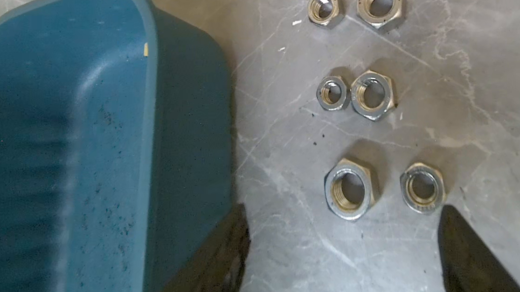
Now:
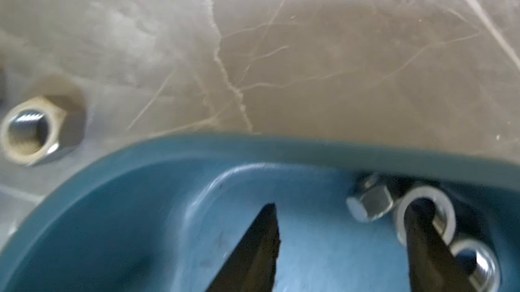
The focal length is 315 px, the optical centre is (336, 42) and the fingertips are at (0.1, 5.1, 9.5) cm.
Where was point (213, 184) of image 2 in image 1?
[92, 77]
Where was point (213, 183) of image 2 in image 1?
[92, 76]
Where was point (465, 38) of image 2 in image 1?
out of view
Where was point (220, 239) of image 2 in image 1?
[101, 109]
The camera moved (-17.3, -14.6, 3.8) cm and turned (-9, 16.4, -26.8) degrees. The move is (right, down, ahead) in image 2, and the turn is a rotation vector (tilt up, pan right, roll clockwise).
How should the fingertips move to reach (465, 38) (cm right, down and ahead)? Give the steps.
Match in image 1: out of view, so can't triangulate
Depth ≈ 14.7 cm
Right of the camera = (x - centre x) × depth / focal length = (465 - 336) × 14.7 / 315 = 6.0 cm
Down from the camera = (y - centre y) × depth / focal length = (38 - 42) × 14.7 / 315 = -0.2 cm
Offset = (right, down, depth) - fingertips = (6.0, -0.2, 14.7) - (0.1, 5.1, 9.5) = (5.9, -5.3, 5.2) cm
Is that point where the fingertips would close? no
